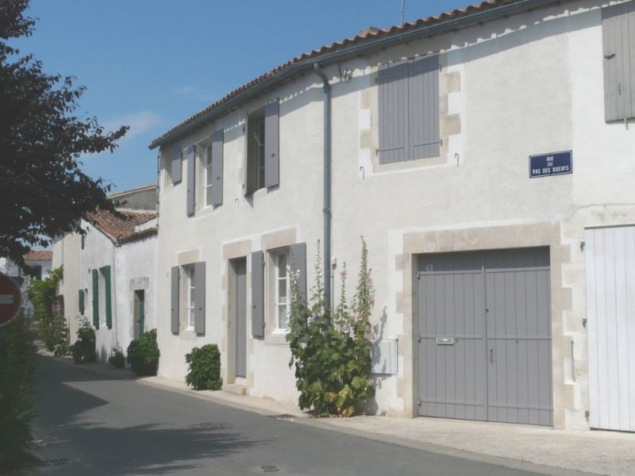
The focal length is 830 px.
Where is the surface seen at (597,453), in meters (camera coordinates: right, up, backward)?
(2.61, -2.01, -7.77)

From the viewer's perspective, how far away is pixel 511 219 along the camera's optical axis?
9.81 metres

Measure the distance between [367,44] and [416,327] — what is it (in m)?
3.83

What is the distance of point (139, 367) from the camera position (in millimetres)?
18766

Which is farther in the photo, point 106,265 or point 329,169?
point 106,265

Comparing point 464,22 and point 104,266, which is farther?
point 104,266

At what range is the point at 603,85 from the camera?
9156 mm

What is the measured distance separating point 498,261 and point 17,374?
18.3ft

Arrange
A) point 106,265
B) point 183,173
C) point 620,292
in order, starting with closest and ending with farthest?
point 620,292 → point 183,173 → point 106,265

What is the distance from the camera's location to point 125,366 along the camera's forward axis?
2138 cm

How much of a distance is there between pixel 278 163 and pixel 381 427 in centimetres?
504

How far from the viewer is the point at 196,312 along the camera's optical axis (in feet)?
53.6

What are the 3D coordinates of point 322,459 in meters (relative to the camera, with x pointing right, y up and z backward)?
(0.05, -2.05, -7.70)

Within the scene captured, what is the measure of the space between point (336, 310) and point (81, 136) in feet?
13.5

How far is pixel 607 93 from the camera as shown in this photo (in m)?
9.12

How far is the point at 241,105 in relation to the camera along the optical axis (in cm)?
1464

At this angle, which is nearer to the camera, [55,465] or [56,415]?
[55,465]

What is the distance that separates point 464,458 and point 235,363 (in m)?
7.96

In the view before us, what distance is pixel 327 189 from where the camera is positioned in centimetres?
1191

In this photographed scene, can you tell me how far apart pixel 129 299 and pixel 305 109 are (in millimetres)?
10254

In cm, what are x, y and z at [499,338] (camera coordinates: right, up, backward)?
(218, -120, -995)

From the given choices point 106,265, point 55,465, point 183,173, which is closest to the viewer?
point 55,465

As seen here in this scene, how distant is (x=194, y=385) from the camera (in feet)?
50.4
